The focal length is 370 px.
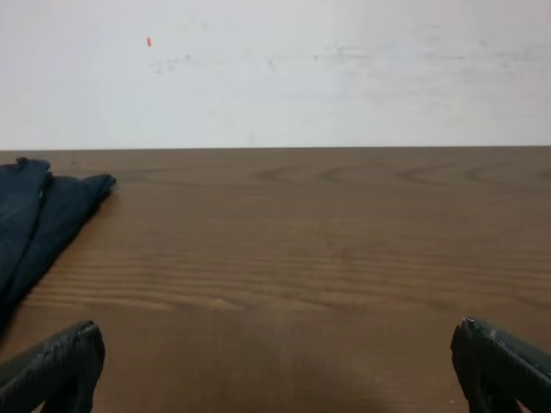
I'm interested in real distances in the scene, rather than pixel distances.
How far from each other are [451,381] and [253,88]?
46.8cm

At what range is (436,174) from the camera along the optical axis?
52.8cm

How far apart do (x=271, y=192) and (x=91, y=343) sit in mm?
412

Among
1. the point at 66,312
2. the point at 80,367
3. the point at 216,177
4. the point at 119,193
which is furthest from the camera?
the point at 216,177

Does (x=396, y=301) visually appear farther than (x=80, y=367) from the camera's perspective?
Yes

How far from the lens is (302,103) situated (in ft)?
1.923

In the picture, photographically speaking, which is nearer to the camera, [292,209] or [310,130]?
[292,209]

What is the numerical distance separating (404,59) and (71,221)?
1.629ft

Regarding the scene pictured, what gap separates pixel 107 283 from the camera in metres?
0.352

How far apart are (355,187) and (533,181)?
0.813 ft

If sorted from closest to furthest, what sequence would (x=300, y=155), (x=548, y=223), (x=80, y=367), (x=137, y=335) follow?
(x=80, y=367) → (x=137, y=335) → (x=548, y=223) → (x=300, y=155)

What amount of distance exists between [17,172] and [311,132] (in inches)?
16.31

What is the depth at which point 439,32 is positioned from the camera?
20.66 inches

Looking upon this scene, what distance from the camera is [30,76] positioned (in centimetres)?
57.7

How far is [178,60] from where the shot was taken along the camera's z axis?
558 mm

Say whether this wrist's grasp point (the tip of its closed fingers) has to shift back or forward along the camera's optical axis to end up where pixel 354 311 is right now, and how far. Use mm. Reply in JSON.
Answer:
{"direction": "forward", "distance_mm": 222}

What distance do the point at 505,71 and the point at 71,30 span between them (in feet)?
2.111

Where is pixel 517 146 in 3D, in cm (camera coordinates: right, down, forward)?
(40.1, -10.0, 60.9)

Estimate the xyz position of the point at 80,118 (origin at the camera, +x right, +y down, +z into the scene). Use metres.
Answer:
(-0.319, -0.144, 0.611)

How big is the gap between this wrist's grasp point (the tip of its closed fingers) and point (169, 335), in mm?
233

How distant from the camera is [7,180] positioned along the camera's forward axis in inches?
17.29

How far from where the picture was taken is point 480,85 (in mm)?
561

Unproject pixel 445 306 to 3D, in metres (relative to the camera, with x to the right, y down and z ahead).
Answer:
(0.147, 0.087, 0.318)

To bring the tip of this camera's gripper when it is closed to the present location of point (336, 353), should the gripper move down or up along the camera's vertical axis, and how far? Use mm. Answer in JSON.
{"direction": "down", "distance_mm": 78}

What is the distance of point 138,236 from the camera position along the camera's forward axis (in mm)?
416

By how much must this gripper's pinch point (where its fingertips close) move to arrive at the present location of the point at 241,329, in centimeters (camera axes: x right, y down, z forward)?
(-2.8, 6.6, 20.8)

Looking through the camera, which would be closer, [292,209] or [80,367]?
[80,367]
